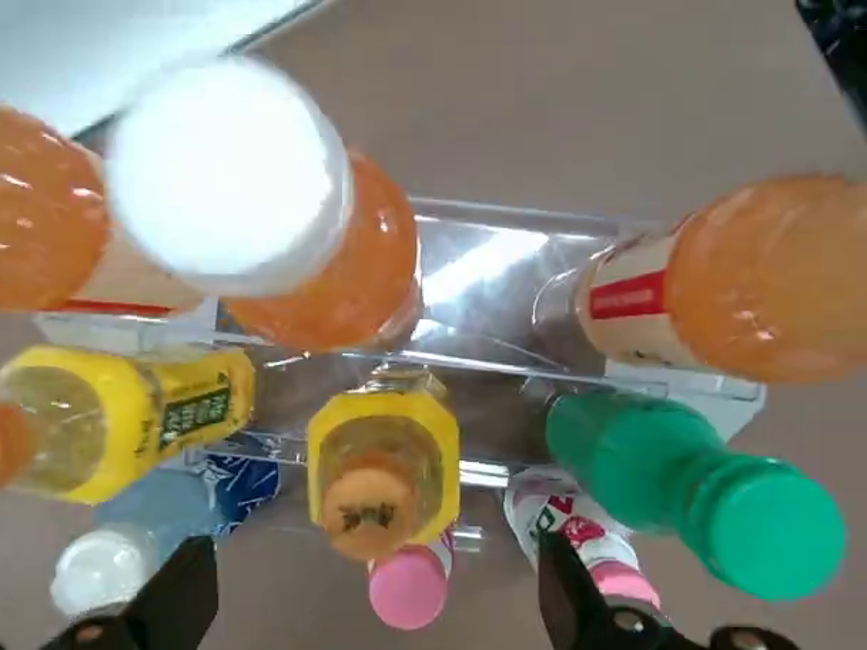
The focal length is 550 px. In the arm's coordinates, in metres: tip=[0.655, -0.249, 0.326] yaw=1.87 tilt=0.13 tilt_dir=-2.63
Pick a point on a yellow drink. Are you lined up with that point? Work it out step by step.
Yellow drink: pixel (378, 476)
Going straight down, the gripper lands at: (384, 529)
Gap right in the image: about -0.002 m
Gap up in the image: about 0.015 m
Image right, in the arm's axes = (cos(yaw), sin(yaw)) = (cos(1.87), sin(1.87)) = (-0.295, 0.956)
Image up, in the arm's axes = (-sin(yaw), cos(yaw)) = (-0.956, -0.295)
Move = gap right * image right + gap up * image up = -0.002 * (-0.295, 0.956) + 0.015 * (-0.956, -0.295) = (-0.014, -0.006) m
Goal = tip + move = (0.655, -0.249) + (-0.014, -0.006) = (0.641, -0.255) m
Distance to move = sqrt((-0.014)^2 + (-0.006)^2) = 0.015 m
Lined up (within 0.02 m)? 0.015 < 0.02, so yes
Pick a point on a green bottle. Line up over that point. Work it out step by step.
Green bottle: pixel (698, 485)
Going straight down, the gripper lands at: (384, 529)
Gap right in the image: about 0.106 m
Gap up in the image: about 0.005 m
Image right, in the arm's axes = (cos(yaw), sin(yaw)) = (cos(1.87), sin(1.87)) = (-0.295, 0.956)
Image up, in the arm's axes = (-sin(yaw), cos(yaw)) = (-0.956, -0.295)
Move = gap right * image right + gap up * image up = 0.106 * (-0.295, 0.956) + 0.005 * (-0.956, -0.295) = (-0.036, 0.100) m
Goal = tip + move = (0.655, -0.249) + (-0.036, 0.100) = (0.619, -0.149) m
Distance to move = sqrt((-0.036)^2 + 0.100^2) = 0.106 m
Lined up already (within 0.02 m)? 0.106 >= 0.02, so no
